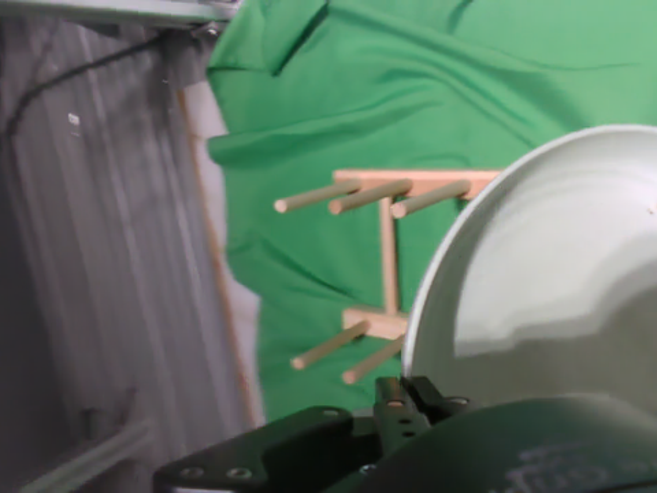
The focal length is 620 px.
So how far away from us is point (x=84, y=149) in this picture (mm)? Digits only.
688
Estimate the camera's range to point (x=490, y=138). Use mm. Digits only.
419
Point (x=10, y=54) is further than point (x=382, y=223) by how much (mm)? Digits only.
255
Work out how far point (x=383, y=223) is from the camera's viewpoint. Use mm. Digits only.
467
Point (x=84, y=149) and point (x=29, y=345): distance (mm)? Digits only.
342
depth of point (x=29, y=345)
Use mm. Digits only.
866
Point (x=6, y=403) is how far from the camera (mm)? Digits only.
929
